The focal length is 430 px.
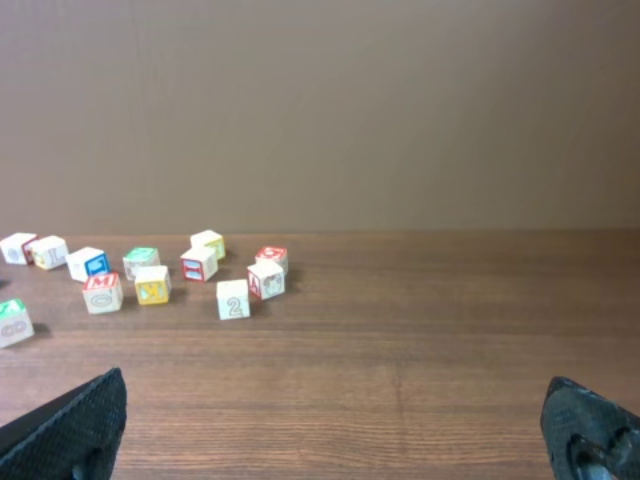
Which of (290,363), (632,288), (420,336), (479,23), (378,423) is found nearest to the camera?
(378,423)

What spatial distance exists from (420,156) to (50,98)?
0.490 meters

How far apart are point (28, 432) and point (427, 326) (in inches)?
15.42

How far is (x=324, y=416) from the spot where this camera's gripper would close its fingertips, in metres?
0.251

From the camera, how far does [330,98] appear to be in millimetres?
559

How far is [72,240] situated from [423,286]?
19.22 inches

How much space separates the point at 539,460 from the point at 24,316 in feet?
1.487

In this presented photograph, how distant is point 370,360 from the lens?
1.253 feet

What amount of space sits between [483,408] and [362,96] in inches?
15.65

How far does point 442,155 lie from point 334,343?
323 millimetres

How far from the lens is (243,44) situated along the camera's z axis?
1.748 ft

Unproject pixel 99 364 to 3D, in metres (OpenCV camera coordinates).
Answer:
(-0.193, 0.109, 0.385)

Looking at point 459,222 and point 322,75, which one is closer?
point 322,75

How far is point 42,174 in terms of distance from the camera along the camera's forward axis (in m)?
0.603

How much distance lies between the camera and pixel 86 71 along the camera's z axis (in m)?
0.546

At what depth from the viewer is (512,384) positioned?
351 mm

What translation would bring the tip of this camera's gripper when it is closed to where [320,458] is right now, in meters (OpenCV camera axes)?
(-0.002, 0.114, 0.199)

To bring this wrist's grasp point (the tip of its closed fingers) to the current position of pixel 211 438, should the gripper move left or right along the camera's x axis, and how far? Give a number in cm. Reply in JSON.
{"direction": "left", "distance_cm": 8.0}

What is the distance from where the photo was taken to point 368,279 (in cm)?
50.9

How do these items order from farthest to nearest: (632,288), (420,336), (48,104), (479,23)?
(48,104) → (479,23) → (632,288) → (420,336)

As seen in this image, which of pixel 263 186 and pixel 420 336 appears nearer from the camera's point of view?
pixel 420 336

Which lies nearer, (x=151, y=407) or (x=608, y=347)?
(x=151, y=407)

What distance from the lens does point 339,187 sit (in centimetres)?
61.1

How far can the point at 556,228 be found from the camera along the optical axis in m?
0.635

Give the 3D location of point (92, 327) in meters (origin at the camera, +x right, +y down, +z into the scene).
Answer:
(-0.225, 0.086, 0.434)

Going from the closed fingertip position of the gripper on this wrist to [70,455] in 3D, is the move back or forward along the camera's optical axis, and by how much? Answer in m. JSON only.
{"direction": "back", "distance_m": 0.017}

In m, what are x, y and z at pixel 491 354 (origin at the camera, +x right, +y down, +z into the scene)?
(0.155, 0.103, 0.386)
